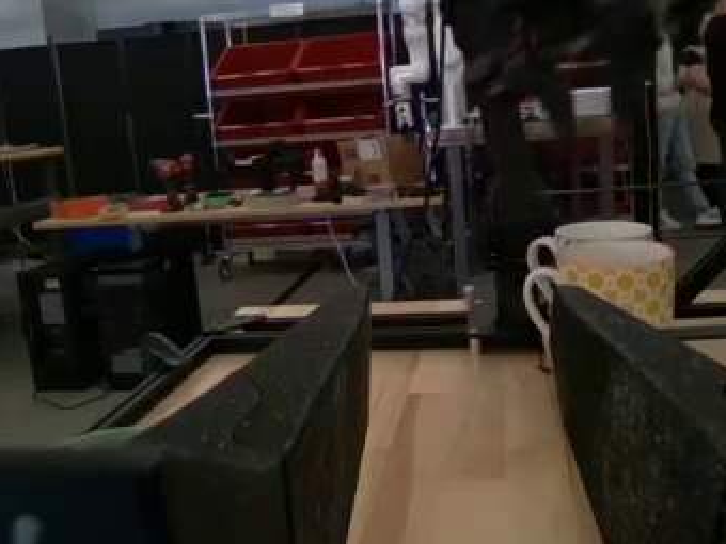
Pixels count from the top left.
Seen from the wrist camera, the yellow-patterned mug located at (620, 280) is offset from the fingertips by one hundred forty-three millimetres right.
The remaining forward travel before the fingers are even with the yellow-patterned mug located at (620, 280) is three hundred sixty-five millimetres.
